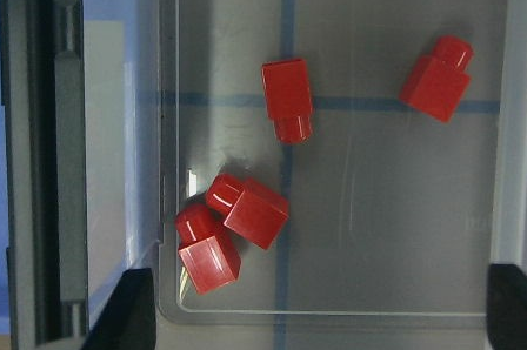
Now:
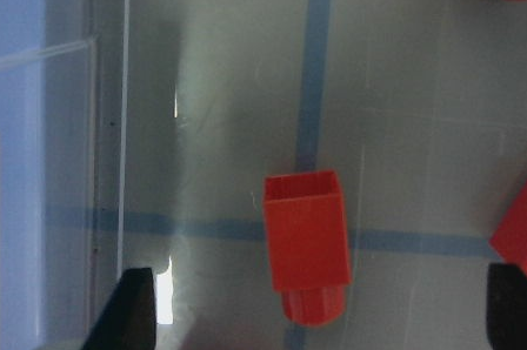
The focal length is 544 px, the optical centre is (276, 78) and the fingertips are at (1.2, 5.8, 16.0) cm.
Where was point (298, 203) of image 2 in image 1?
[280, 67]
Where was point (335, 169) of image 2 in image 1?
[303, 57]
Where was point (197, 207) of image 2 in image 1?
[223, 86]
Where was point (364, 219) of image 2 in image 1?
[322, 89]
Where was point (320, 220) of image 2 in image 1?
[293, 76]
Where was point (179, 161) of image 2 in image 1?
[211, 58]
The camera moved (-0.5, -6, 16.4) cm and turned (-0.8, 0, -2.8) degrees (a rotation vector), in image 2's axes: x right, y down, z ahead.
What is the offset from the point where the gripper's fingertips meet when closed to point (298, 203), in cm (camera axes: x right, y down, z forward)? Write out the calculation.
Match in image 1: (280, 67)
Lens distortion: small
Without the rotation = (280, 67) rotated by (0.8, 0, 2.8) degrees = (281, 60)
Shift in y = 60 − 203 = -143 px
Pixels from centre = 60 − 78 = -18 px
Depth = (focal length × move down − pixels from centre × move ahead) / shift = (544 × (-6) − (-18) × 16.4) / (-143) = (-3264 − (-295.2)) / (-143) = -2968.8 / (-143) = 20.8 cm
Right of the camera = (x − centre x) × depth / focal length = (298 − 276) × 20.8 / 544 = 0.8 cm
Down from the camera = (y − centre y) × depth / focal length = (203 − 78) × 20.8 / 544 = 4.8 cm
From the fingertips = (right, down, depth) − fingertips = (0.8, 4.8, 20.8) − (1.2, 5.8, 16.0) = (-0.4, -1.0, 4.8) cm
If I closed now, would that point be between the fingertips? no
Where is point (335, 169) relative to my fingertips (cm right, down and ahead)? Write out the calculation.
Match in image 1: (303, 57)
Lens distortion: small
Without the rotation = (303, 57) rotated by (0.8, 0, 2.8) degrees = (304, 51)
Shift in y = 51 − 169 = -118 px
Pixels from centre = 51 − 78 = -27 px
Depth = (focal length × move down − pixels from centre × move ahead) / shift = (544 × (-6) − (-27) × 16.4) / (-118) = (-3264 − (-442.8)) / (-118) = -2821.2 / (-118) = 23.9 cm
Right of the camera = (x − centre x) × depth / focal length = (335 − 276) × 23.9 / 544 = 2.6 cm
Down from the camera = (y − centre y) × depth / focal length = (169 − 78) × 23.9 / 544 = 4.0 cm
From the fingertips = (right, down, depth) − fingertips = (2.6, 4.0, 23.9) − (1.2, 5.8, 16.0) = (1.4, -1.8, 7.9) cm
If I closed now, would that point be between the fingertips? no
